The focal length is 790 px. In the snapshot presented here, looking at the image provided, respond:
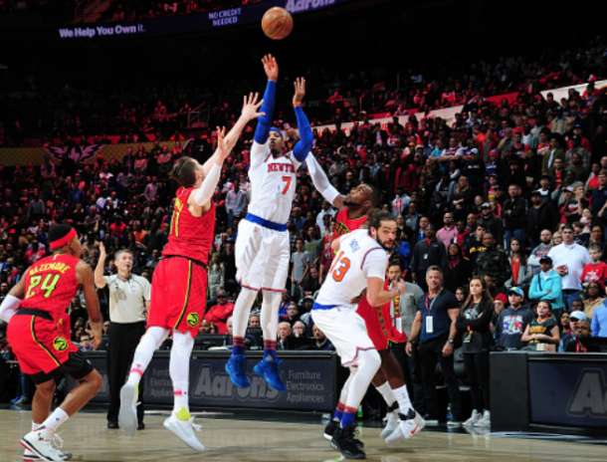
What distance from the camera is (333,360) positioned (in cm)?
1118

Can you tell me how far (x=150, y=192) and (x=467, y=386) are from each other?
13.8 metres

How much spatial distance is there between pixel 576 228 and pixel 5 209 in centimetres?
1895

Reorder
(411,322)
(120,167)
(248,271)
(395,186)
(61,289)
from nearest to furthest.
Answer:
1. (61,289)
2. (248,271)
3. (411,322)
4. (395,186)
5. (120,167)

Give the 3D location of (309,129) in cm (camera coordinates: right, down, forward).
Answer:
(7, -108, 845)

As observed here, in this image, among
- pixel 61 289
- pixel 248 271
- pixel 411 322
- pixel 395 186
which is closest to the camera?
pixel 61 289

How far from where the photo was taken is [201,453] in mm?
7262

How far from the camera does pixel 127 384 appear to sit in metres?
6.71

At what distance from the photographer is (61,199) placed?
25.6m

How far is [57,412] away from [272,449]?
6.74 feet

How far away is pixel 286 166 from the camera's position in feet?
27.2

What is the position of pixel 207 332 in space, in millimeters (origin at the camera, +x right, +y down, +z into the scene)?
(-1744, 1834, 14336)

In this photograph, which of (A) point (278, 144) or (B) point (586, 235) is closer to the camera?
(A) point (278, 144)

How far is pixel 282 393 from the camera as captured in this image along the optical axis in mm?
12016

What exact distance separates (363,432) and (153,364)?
511cm

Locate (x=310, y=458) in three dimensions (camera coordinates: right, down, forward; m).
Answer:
(0.07, 1.99, 6.91)

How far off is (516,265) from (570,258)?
3.88 ft

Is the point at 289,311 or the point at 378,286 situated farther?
the point at 289,311

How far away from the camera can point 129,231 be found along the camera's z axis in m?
20.0

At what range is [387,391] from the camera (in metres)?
8.16

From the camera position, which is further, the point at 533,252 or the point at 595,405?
the point at 533,252

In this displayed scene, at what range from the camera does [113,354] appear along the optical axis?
1039cm

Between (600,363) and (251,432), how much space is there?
161 inches
